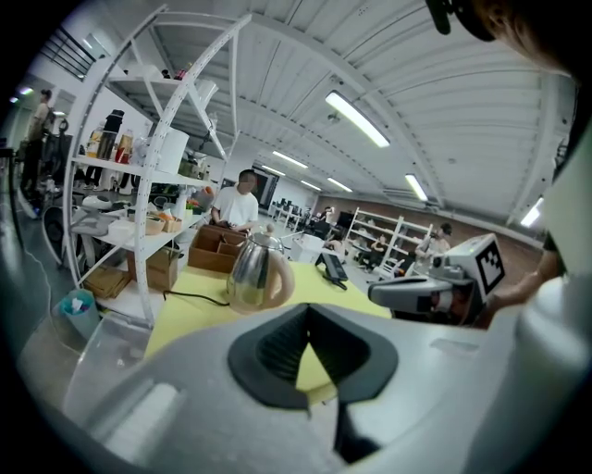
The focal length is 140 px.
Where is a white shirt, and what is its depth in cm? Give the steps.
Pixel: (237, 207)
Edges: (215, 197), (258, 216)
Span in the image = √((258 − 215)² + (216 − 197)²) = 47 px
Physical span ≈ 58.2 cm
Distance from the camera = focal length × physical span / span in the image = 140 × 58.2 / 47 = 173.4 cm
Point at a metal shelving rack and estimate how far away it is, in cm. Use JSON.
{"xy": [400, 232], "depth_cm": 407.8}
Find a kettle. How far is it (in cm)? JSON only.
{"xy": [262, 268], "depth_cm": 31.5}
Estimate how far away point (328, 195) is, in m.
6.19
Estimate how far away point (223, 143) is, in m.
4.19
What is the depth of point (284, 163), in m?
4.80
